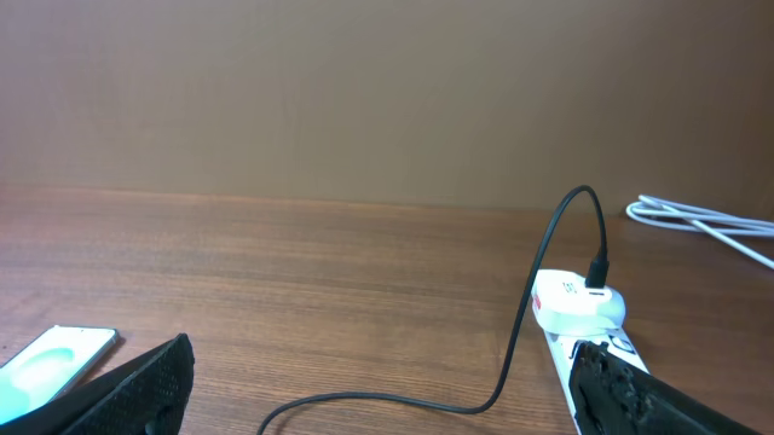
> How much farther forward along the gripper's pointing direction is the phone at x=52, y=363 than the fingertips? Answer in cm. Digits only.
17.0
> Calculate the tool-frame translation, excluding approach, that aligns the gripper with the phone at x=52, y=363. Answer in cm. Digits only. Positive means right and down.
[-27.7, 17.5]
